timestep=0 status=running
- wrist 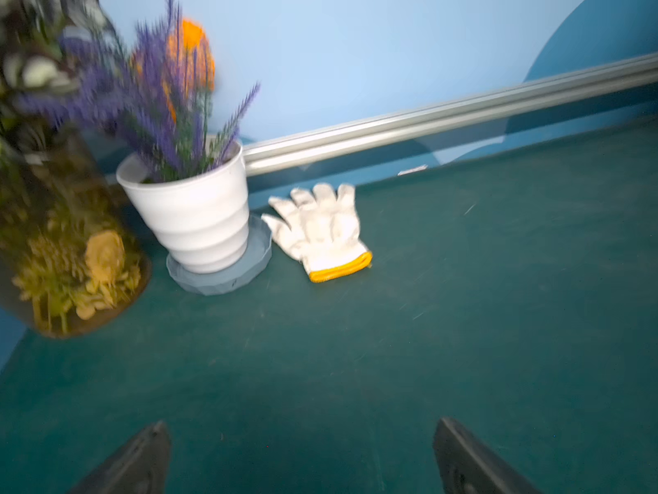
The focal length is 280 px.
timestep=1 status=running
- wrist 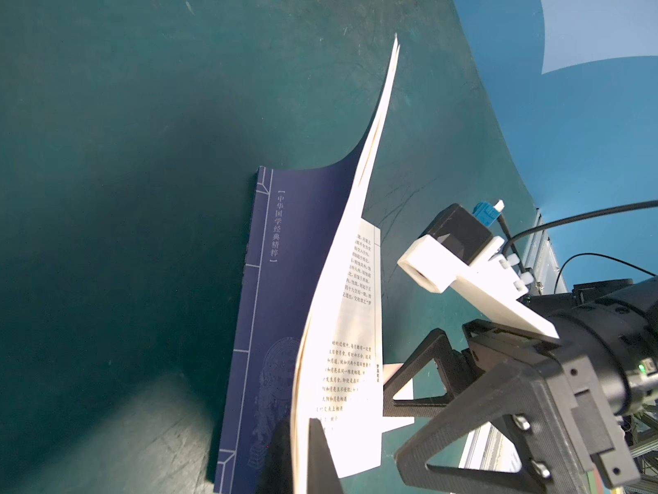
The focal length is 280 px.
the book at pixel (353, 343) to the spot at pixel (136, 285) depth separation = 7 cm
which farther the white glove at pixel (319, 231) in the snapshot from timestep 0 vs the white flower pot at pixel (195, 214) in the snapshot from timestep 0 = the white glove
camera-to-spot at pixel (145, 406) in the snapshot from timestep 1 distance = 12 cm
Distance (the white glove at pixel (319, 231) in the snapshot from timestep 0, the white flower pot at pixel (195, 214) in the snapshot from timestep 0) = 14 cm
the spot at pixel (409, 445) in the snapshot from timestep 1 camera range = 17 cm
